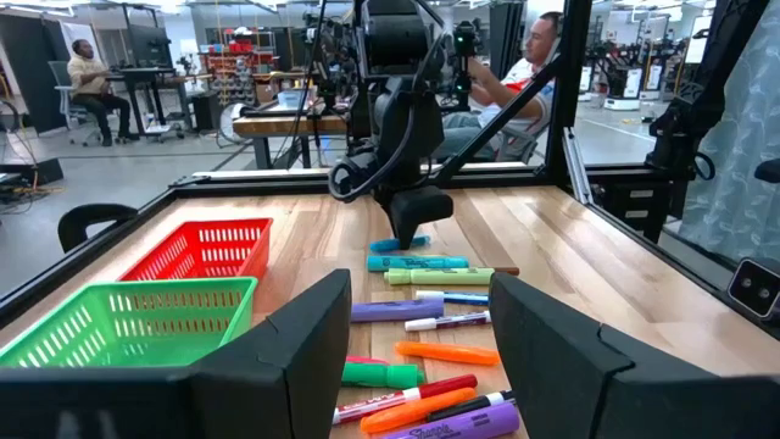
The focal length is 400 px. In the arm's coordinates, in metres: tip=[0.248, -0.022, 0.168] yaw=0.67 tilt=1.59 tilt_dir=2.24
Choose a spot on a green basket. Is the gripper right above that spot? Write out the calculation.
Green basket: pixel (152, 323)
Spot straight below the gripper: below the image
Gap right in the image ≈ -0.233 m
Gap up in the image ≈ 0.210 m
Image right, in the arm's axes = (cos(yaw), sin(yaw)) = (cos(0.67), sin(0.67)) = (0.784, 0.621)
Image up, in the arm's axes = (-sin(yaw), cos(yaw)) = (-0.621, 0.784)
Move = gap right × image right + gap up × image up = -0.233 × (0.784, 0.621) + 0.210 × (-0.621, 0.784) = (-0.313, 0.020) m
Target = tip + move = (0.248, -0.022) + (-0.313, 0.020) = (-0.065, -0.002) m
Length of the move = √((-0.313)² + 0.020²) = 0.314 m
Lined up (within 0.02 m)? 0.314 ≥ 0.02, so no
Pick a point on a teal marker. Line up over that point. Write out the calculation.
Teal marker: pixel (378, 262)
Spot straight below the gripper: below the image
Gap right in the image ≈ -0.032 m
Gap up in the image ≈ 0.337 m
Image right, in the arm's axes = (cos(yaw), sin(yaw)) = (cos(0.67), sin(0.67)) = (0.784, 0.621)
Image up, in the arm's axes = (-sin(yaw), cos(yaw)) = (-0.621, 0.784)
Move = gap right × image right + gap up × image up = -0.032 × (0.784, 0.621) + 0.337 × (-0.621, 0.784) = (-0.234, 0.244) m
Target = tip + move = (0.248, -0.022) + (-0.234, 0.244) = (0.014, 0.222) m
Length of the move = √((-0.234)² + 0.244²) = 0.338 m
Lined up to begin with (within 0.02 m)? 0.338 ≥ 0.02, so no
